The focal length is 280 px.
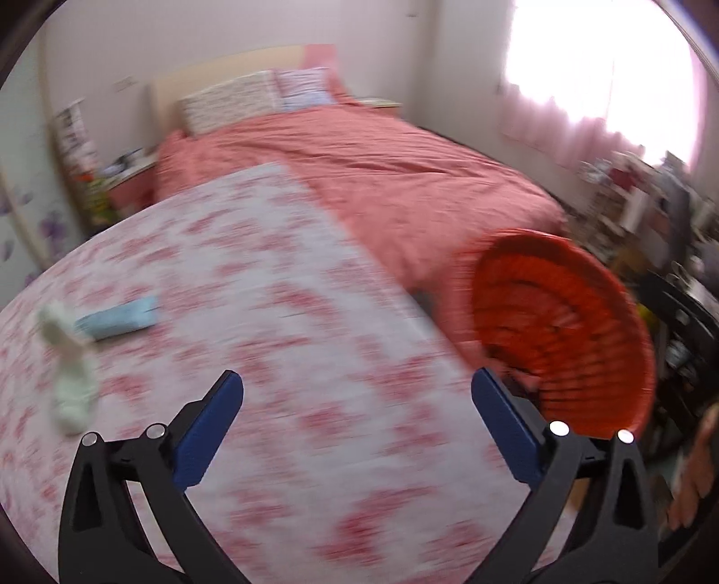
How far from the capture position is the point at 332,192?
0.85m

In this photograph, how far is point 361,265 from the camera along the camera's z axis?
9.79 inches

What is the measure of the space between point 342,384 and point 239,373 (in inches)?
2.83

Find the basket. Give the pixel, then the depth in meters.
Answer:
[562, 341], 0.341 meters

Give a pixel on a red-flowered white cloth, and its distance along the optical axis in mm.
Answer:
(279, 314), 210 mm

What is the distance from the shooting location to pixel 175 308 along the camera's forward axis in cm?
20.9

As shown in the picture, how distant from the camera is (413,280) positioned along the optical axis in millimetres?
624

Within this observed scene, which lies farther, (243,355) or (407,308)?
(407,308)

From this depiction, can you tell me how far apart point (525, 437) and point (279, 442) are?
13.7 cm

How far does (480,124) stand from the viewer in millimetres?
2132

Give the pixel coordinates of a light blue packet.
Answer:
[117,317]

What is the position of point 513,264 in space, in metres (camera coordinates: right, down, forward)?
(0.213, -0.040, 0.335)

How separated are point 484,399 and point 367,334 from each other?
11.7 centimetres

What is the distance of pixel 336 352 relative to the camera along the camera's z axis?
0.622 feet

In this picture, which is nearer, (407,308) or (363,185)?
(407,308)

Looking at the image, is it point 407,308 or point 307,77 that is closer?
point 407,308

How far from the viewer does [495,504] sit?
11.7 centimetres

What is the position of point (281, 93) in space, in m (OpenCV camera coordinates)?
(-0.557, -1.487, 1.604)

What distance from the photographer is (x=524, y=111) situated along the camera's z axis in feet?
5.39

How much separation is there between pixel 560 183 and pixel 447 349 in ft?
8.17
